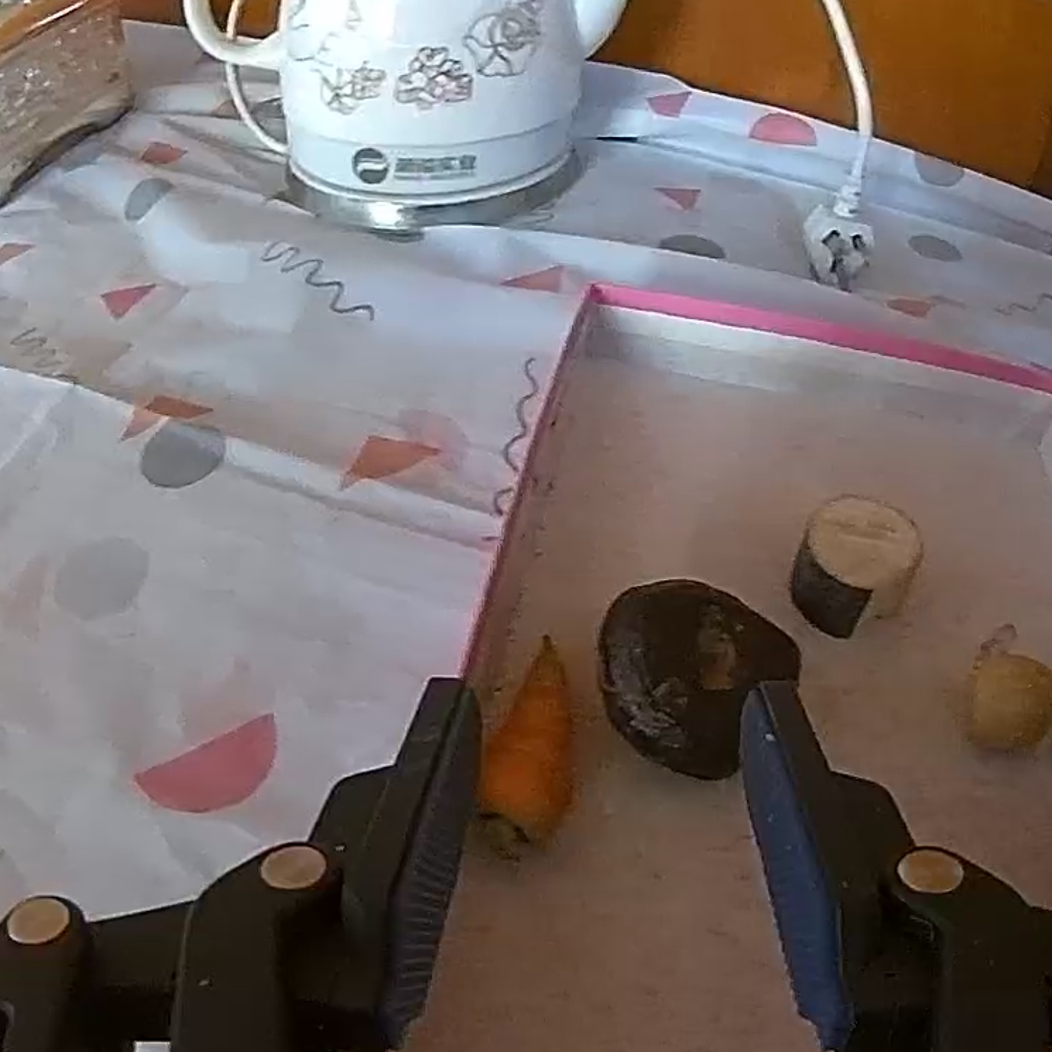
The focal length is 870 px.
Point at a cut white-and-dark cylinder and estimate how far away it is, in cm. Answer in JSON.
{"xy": [857, 566], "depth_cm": 21.9}
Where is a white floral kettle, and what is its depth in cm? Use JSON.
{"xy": [445, 55], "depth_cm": 32.7}
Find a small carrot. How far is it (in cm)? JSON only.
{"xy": [533, 740], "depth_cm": 17.9}
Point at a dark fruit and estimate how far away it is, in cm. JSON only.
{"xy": [692, 670], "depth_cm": 18.7}
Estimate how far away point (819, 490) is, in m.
0.27
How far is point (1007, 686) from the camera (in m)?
0.20
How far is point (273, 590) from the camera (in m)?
0.23
